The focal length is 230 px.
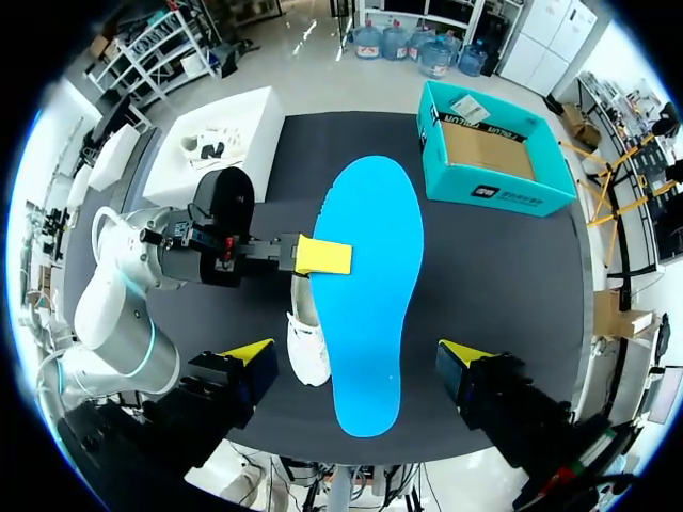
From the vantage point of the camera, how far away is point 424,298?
0.471m

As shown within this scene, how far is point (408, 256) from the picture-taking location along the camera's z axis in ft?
0.556

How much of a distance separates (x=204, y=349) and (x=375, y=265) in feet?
1.841

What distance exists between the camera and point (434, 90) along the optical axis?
1.409 feet

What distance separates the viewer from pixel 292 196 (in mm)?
519

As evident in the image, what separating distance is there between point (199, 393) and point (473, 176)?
0.483 m

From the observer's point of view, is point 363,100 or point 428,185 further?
point 363,100

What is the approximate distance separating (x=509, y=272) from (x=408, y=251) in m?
0.462

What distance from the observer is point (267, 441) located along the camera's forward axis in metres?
0.413

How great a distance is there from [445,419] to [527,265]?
1.483 ft

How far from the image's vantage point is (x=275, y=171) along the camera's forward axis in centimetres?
53.3

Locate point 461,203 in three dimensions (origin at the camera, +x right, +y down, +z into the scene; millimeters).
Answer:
(260, -149, 506)

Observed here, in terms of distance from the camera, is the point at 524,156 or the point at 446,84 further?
the point at 524,156

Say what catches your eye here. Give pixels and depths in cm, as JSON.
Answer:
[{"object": "insole", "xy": [374, 277], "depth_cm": 16.7}, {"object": "shoebox", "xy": [491, 159], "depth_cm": 52.5}]

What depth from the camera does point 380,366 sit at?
16.7cm

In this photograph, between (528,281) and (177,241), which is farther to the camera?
(528,281)

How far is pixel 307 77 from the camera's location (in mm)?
1609

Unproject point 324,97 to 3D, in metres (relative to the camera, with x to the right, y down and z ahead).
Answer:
(-0.281, -1.418, 1.535)
